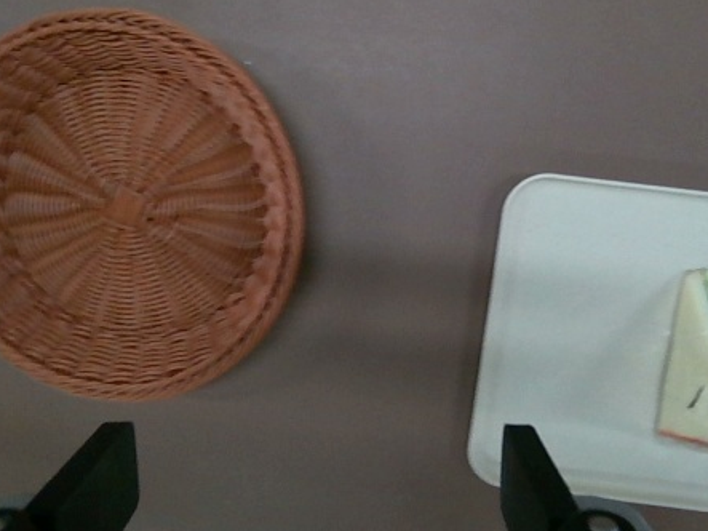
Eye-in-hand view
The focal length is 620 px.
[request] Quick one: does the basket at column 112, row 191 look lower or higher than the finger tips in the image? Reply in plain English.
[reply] In the image, the basket at column 112, row 191 appears higher than the finger tips.
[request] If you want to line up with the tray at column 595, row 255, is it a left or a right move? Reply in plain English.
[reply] That's right.
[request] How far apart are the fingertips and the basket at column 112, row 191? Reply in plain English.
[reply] 39.2 centimetres.
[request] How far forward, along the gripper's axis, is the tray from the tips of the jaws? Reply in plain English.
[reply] It's 33.1 centimetres.
